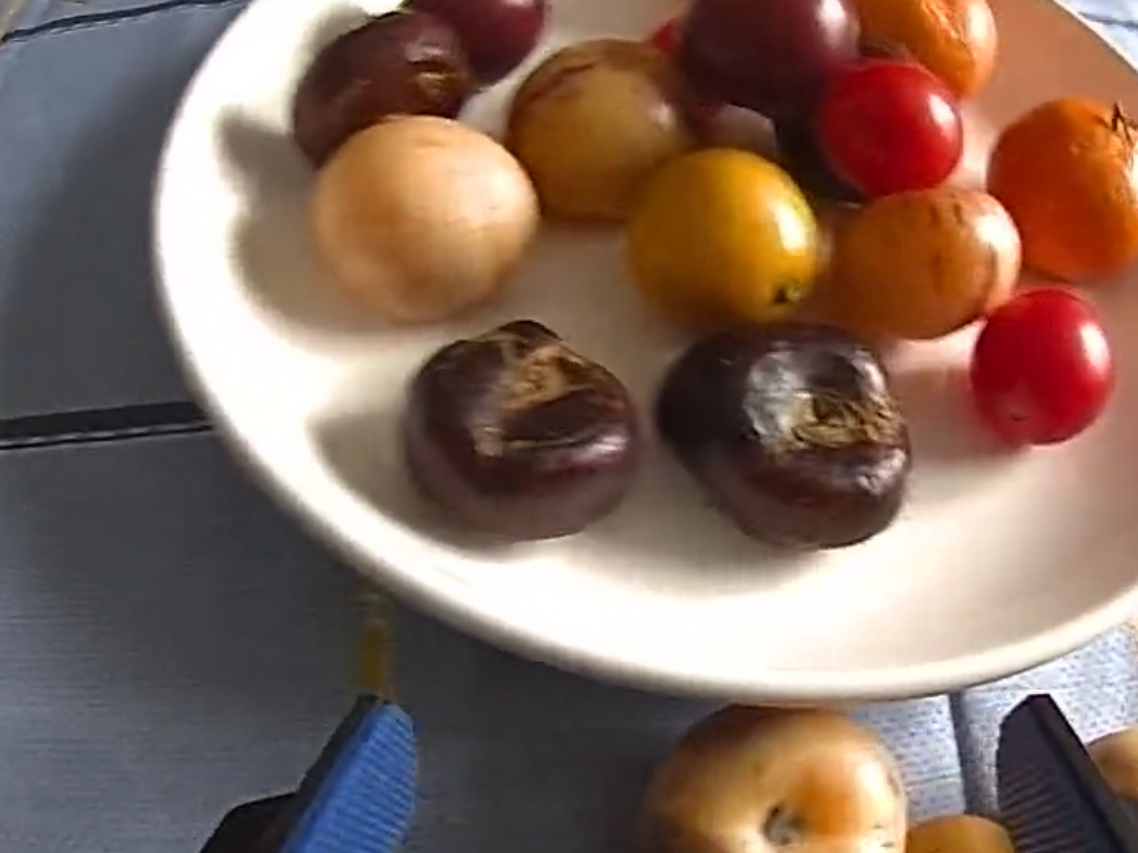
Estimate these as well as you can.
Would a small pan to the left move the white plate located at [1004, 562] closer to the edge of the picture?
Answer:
Yes.
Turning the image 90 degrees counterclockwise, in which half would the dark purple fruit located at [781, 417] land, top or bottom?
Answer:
Top.
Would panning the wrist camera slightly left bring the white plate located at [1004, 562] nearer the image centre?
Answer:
No.
